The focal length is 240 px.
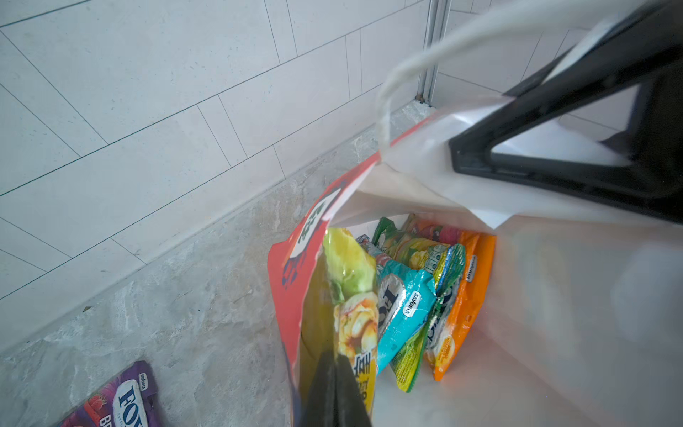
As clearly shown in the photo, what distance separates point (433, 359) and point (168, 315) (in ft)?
1.340

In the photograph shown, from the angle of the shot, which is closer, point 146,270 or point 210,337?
point 210,337

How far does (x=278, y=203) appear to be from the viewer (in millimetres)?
508

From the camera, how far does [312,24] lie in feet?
1.405

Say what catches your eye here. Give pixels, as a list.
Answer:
- yellow snack packet (350, 280)

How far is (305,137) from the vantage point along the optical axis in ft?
1.815

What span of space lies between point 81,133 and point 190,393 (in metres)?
0.366

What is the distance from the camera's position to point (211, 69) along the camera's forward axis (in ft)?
1.238

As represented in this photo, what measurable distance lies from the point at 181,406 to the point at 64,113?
1.283 feet

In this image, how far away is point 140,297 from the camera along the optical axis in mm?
425

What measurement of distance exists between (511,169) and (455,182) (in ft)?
0.076

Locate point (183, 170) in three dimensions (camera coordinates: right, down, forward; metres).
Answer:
(-0.268, -0.096, 0.433)

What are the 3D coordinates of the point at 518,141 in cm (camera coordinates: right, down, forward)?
(8.2, -3.4, 10.3)

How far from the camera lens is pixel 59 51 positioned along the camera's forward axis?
0.917 ft

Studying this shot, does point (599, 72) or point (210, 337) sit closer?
point (599, 72)

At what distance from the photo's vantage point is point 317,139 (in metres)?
0.577

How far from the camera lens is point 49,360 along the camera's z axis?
385mm

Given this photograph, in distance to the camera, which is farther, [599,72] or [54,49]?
[54,49]
